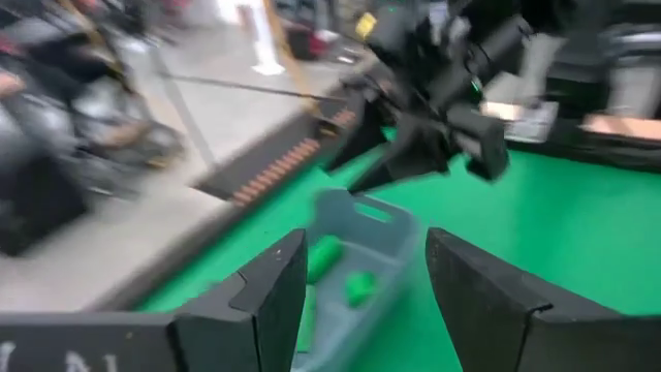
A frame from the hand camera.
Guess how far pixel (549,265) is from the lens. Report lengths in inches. 15.0 inches.
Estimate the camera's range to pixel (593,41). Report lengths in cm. 44.1 centimeters.
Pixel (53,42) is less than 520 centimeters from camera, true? Yep.
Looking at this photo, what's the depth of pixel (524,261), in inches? 15.4 inches.
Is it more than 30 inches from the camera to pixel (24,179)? Yep.
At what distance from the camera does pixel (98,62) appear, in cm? 252.7 centimeters.
